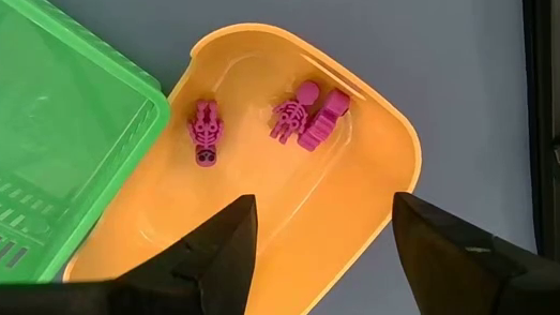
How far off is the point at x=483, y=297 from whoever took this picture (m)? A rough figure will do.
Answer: 0.06
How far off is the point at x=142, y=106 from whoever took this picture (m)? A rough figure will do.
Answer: 0.18
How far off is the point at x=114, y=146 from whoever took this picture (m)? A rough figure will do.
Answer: 0.19
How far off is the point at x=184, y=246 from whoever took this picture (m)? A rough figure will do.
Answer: 0.07
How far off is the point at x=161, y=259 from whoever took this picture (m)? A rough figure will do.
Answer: 0.07
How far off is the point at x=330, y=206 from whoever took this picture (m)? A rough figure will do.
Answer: 0.19
